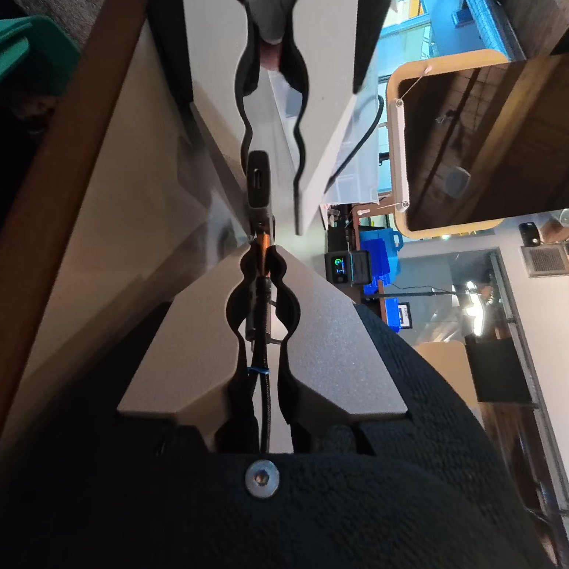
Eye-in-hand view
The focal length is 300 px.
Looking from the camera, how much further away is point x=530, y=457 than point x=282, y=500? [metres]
3.24
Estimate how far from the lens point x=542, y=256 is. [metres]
3.75
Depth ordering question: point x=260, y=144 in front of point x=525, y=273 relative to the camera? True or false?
true
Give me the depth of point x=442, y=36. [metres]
4.72
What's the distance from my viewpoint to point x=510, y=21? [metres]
4.54
